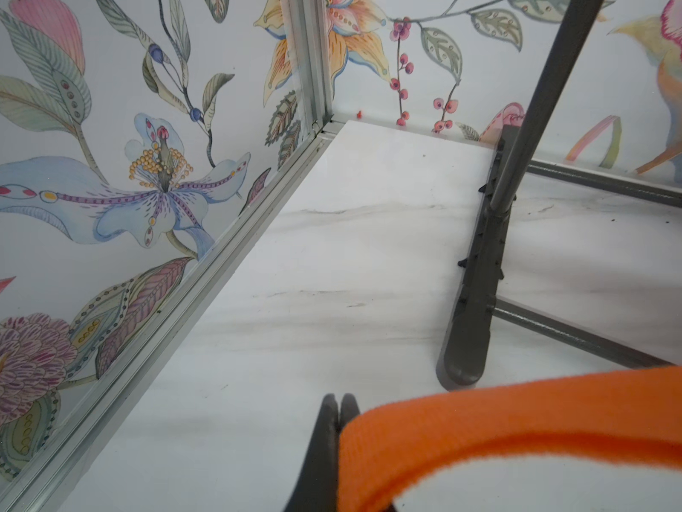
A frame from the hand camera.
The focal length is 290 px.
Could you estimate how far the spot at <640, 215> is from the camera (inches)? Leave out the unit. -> 11.2
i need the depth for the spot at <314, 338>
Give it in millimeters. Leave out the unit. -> 235
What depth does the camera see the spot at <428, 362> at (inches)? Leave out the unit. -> 8.6
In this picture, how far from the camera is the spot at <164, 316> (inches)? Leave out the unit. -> 11.4
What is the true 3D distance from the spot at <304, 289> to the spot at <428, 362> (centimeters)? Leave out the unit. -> 11.8
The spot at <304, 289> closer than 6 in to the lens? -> No
